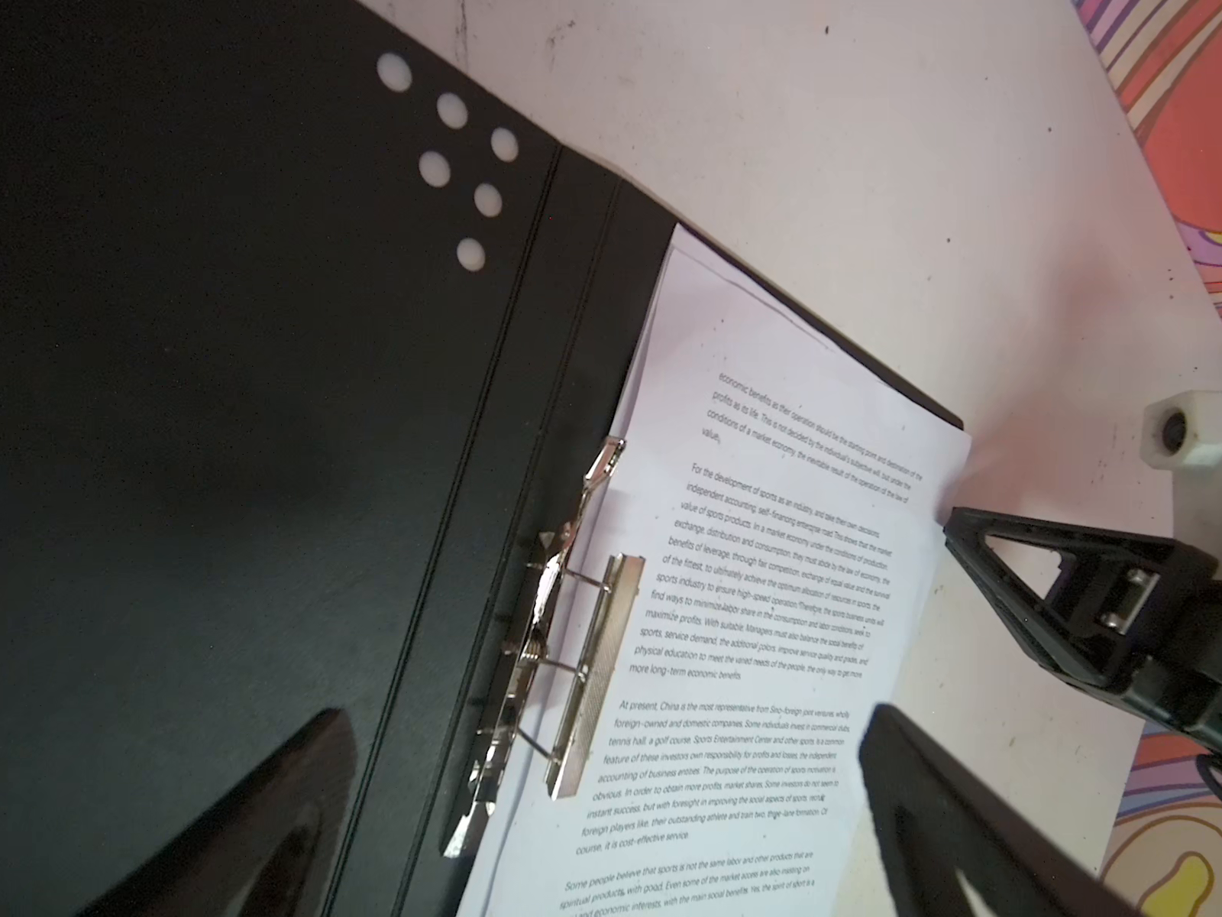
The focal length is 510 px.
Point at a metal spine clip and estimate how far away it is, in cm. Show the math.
Location: (525, 654)
Edge pixels: (509, 640), (612, 671)
Apparent size = sqrt((612 - 509)^2 + (671 - 640)^2) = 108 px
Real size ≈ 3.2 cm
Depth = focal length * real size / apparent size = 510 * 3.2 / 108 = 15.1 cm
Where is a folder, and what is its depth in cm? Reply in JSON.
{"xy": [250, 364], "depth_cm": 11.9}
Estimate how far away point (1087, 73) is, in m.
0.289
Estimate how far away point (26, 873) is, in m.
0.112
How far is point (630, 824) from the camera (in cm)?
19.8
